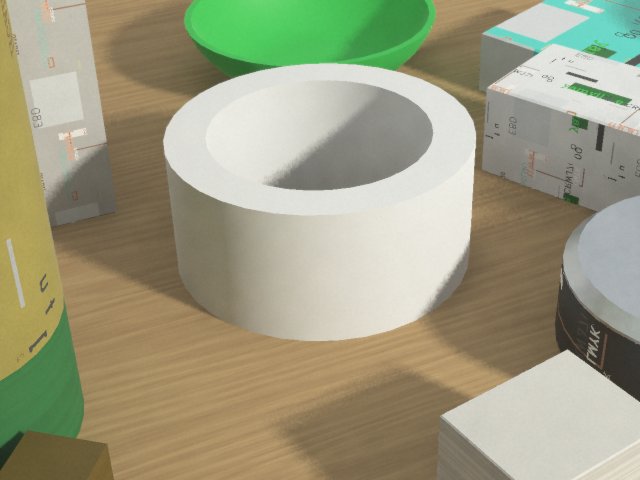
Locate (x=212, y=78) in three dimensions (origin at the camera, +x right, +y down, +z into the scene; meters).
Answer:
(-0.050, -0.075, 0.520)

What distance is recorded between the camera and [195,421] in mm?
331

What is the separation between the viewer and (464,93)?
0.500m

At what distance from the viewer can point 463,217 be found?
36.8cm

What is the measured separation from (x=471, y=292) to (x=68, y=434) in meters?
0.141

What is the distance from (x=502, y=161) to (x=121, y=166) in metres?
0.152

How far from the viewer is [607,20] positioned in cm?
49.2

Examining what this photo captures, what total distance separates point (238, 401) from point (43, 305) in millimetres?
71

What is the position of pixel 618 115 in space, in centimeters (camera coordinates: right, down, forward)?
(10.7, -4.4, 40.1)

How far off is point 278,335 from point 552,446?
0.372 feet

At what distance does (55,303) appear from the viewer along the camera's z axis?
0.995 feet

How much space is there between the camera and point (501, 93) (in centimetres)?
42.0

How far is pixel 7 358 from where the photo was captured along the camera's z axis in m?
0.287

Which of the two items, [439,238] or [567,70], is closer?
[439,238]

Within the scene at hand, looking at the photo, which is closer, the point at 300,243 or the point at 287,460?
the point at 287,460

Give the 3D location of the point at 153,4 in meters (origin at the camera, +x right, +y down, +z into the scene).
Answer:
(-0.088, -0.125, 0.595)

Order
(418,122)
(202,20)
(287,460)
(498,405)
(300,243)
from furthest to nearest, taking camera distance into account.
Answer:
(202,20)
(418,122)
(300,243)
(287,460)
(498,405)

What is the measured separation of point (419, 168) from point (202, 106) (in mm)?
86

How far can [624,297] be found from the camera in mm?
317

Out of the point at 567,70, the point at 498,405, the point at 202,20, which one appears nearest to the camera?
the point at 498,405

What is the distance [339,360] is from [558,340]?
2.68 inches

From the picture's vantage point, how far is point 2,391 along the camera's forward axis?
0.290m
